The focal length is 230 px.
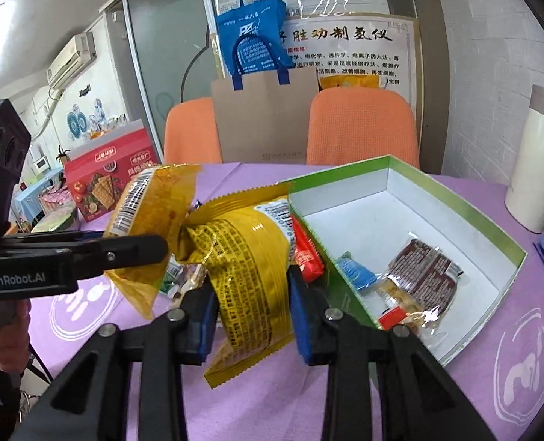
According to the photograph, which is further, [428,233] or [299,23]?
[299,23]

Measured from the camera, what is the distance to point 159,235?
0.419 ft

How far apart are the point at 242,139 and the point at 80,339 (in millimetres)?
847

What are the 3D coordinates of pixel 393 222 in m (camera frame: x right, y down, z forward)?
(0.182, 0.005, 0.312)

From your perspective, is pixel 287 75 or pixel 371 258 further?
pixel 287 75

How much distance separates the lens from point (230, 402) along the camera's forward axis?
15.2cm

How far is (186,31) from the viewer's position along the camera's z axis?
0.877 m

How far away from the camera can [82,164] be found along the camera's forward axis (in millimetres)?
384

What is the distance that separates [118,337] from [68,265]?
4.0 cm

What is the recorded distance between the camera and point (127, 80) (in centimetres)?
116.4

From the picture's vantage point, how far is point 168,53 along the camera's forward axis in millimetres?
980

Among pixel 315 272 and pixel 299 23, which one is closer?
pixel 315 272

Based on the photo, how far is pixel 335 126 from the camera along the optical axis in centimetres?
66.0

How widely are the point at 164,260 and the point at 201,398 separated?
5.31 inches

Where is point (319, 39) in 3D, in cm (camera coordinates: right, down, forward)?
(22.5, -76.6, 75.1)

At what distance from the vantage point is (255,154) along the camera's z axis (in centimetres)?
89.6

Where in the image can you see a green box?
(489, 217)

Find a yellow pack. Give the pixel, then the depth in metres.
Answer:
(248, 262), 0.094 metres

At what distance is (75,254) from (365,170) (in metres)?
0.372
